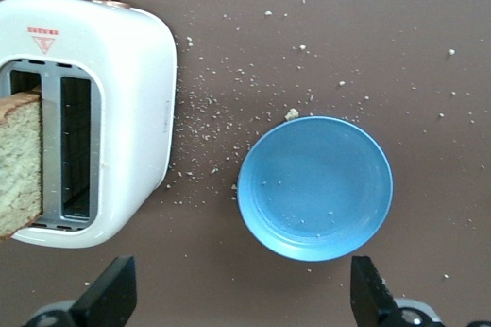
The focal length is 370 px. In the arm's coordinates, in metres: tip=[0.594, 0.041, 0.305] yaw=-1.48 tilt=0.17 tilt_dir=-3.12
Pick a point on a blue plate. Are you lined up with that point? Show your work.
Blue plate: pixel (315, 182)
Where the gripper would land: (262, 113)
Gap right in the image ≈ 0.070 m
Gap up in the image ≈ -0.093 m
Image right, in the arm's axes = (cos(yaw), sin(yaw)) = (cos(-1.48), sin(-1.48)) = (0.091, -0.996)
Image up, in the arm's axes = (-sin(yaw), cos(yaw)) = (0.996, 0.091)
Move = gap right · image right + gap up · image up = 0.070 · (0.091, -0.996) + (-0.093) · (0.996, 0.091) = (-0.086, -0.078) m
New position = tip + move = (0.594, 0.041) + (-0.086, -0.078) = (0.508, -0.037) m
Length of the move = √((-0.086)² + (-0.078)²) = 0.116 m
Lined up (within 0.02 m)? 0.116 ≥ 0.02, so no
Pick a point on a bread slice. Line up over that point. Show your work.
Bread slice: pixel (3, 135)
Where the gripper would land: (262, 113)
Gap right in the image ≈ -0.185 m
Gap up in the image ≈ 0.031 m (measured parallel to the ground, though from here the point appears below the landing spot)
Image right, in the arm's axes = (cos(yaw), sin(yaw)) = (cos(-1.48), sin(-1.48)) = (0.091, -0.996)
Image up, in the arm's axes = (-sin(yaw), cos(yaw)) = (0.996, 0.091)
Move = gap right · image right + gap up · image up = -0.185 · (0.091, -0.996) + 0.031 · (0.996, 0.091) = (0.014, 0.187) m
New position = tip + move = (0.594, 0.041) + (0.014, 0.187) = (0.608, 0.228) m
Length of the move = √(0.014² + 0.187²) = 0.188 m
Lined up to begin with (within 0.02 m)? 0.188 ≥ 0.02, so no
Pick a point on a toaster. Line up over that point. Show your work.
Toaster: pixel (99, 58)
Where the gripper would land: (262, 113)
Gap right in the image ≈ -0.123 m
Gap up in the image ≈ 0.083 m
Image right, in the arm's axes = (cos(yaw), sin(yaw)) = (cos(-1.48), sin(-1.48)) = (0.091, -0.996)
Image up, in the arm's axes = (-sin(yaw), cos(yaw)) = (0.996, 0.091)
Move = gap right · image right + gap up · image up = -0.123 · (0.091, -0.996) + 0.083 · (0.996, 0.091) = (0.071, 0.130) m
New position = tip + move = (0.594, 0.041) + (0.071, 0.130) = (0.665, 0.171) m
Length of the move = √(0.071² + 0.130²) = 0.148 m
Lined up to begin with (within 0.02 m)? 0.148 ≥ 0.02, so no
